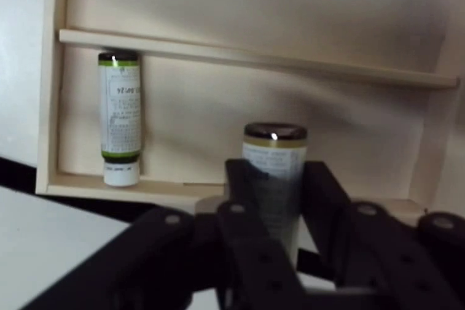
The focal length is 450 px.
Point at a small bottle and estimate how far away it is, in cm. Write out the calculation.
Location: (118, 62)
Edges: (119, 51), (123, 186)
Apparent span = √((123 - 119)² + (186 - 51)²) = 135 px
Actual span ≈ 8.1 cm
Depth = focal length · actual span / apparent span = 450 · 8.1 / 135 = 27.0 cm
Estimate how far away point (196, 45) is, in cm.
26.7
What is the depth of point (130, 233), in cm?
11.4
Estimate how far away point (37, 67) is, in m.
0.273
